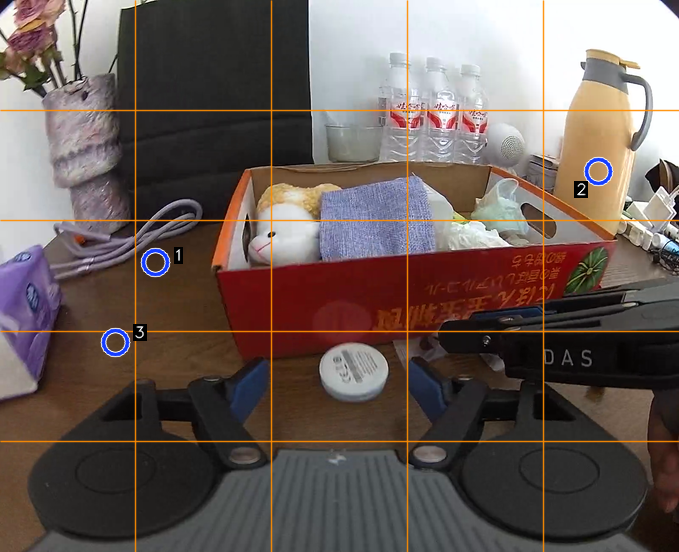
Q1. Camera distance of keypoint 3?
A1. Approx. 8 inches

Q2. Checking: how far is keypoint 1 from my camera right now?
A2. Approx. 12 inches

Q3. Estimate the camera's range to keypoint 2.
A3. Approx. 14 inches

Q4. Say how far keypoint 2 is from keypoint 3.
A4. Approx. 25 inches

